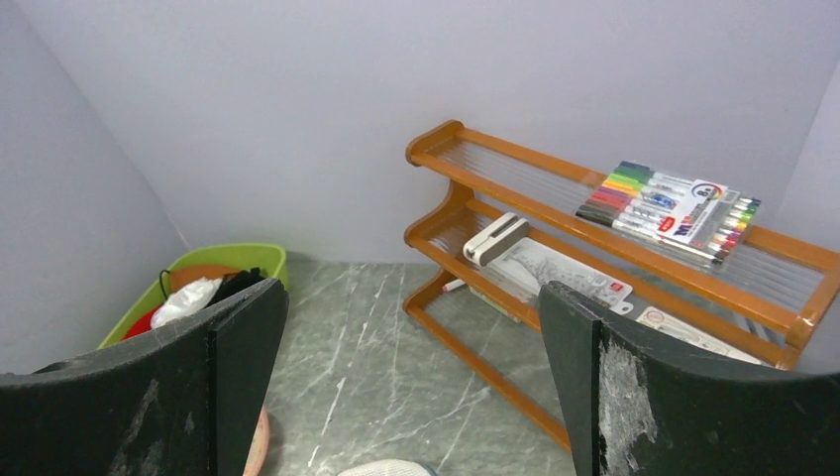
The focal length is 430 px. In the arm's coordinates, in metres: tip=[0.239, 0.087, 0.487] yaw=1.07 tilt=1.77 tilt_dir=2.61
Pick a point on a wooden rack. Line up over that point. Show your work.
Wooden rack: at (777, 287)
Spot straight below the gripper: below the picture
Gap right in the picture: about 0.262 m
Gap up in the picture: about 0.146 m
Picture right, in the arm's axes = (cos(yaw), sin(yaw)) = (cos(1.07), sin(1.07)) = (0.480, 0.877)
Picture up, in the arm's axes = (-sin(yaw), cos(yaw)) = (-0.877, 0.480)
Move = gap right * picture right + gap up * picture up = 0.262 * (0.480, 0.877) + 0.146 * (-0.877, 0.480) = (-0.002, 0.300) m
Goal = tip + move = (0.239, 0.087) + (-0.002, 0.300) = (0.237, 0.387) m
Distance to move = sqrt((-0.002)^2 + 0.300^2) = 0.300 m
Lined up to begin with (within 0.02 m)? 0.300 >= 0.02, so no
